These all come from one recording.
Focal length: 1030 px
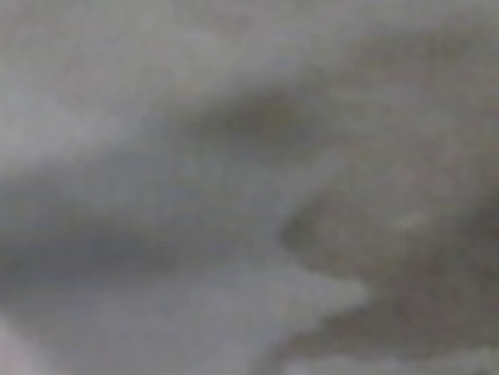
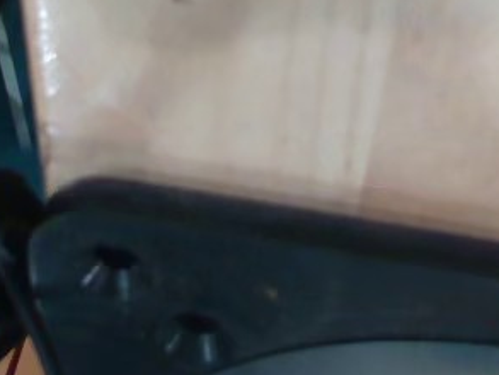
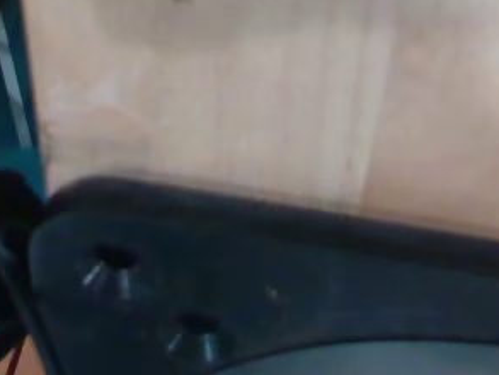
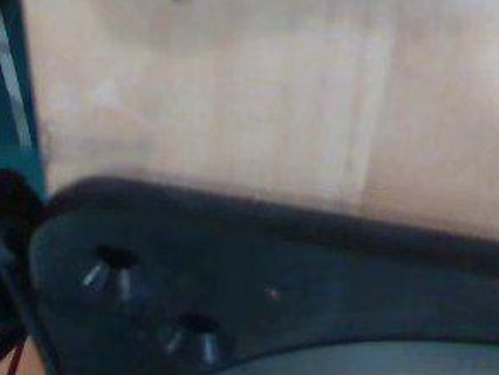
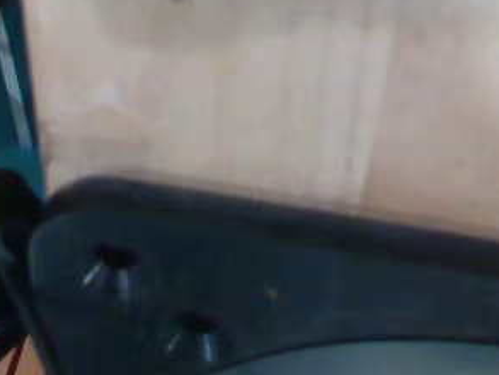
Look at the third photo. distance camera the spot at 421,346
It's about 137 mm away.

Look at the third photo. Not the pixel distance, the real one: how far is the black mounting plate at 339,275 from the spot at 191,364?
Straight line: 31 mm.

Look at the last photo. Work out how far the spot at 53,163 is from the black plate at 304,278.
Roughly 35 mm.

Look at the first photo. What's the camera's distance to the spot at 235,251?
Approximately 263 mm.

